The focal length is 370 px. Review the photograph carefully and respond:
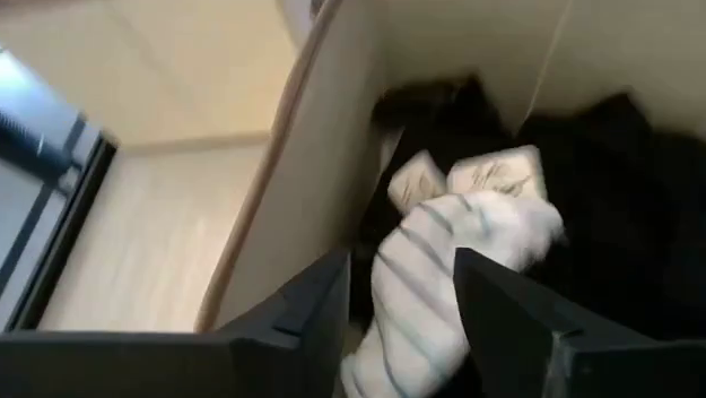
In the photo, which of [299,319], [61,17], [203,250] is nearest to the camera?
[299,319]

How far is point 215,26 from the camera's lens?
293mm

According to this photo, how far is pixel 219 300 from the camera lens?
0.494 ft

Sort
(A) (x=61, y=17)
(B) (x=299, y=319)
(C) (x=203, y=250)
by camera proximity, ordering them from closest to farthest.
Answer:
(B) (x=299, y=319)
(A) (x=61, y=17)
(C) (x=203, y=250)

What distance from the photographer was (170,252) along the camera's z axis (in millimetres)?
396

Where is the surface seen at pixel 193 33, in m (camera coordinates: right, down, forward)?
(-0.130, -0.135, 0.299)

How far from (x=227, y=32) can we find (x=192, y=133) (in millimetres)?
157

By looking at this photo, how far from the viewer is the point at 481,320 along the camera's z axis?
0.082 metres

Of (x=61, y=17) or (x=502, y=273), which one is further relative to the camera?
(x=61, y=17)

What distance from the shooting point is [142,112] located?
15.25 inches

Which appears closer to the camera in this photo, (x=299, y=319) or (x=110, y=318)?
(x=299, y=319)

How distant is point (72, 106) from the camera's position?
385 millimetres

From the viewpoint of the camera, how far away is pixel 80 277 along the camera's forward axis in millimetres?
407

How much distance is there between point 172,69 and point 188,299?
219mm

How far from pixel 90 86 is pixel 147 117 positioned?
5.5 cm

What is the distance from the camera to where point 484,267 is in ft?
0.281

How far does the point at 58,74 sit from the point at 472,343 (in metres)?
0.424

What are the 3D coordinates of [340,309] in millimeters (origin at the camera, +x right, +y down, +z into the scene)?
(-3, 26, 87)

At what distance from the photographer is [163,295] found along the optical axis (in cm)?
37.1

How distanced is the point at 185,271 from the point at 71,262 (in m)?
0.157

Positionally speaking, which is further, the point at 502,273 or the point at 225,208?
the point at 225,208

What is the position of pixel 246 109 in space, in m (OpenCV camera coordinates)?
(-0.110, -0.093, 0.380)
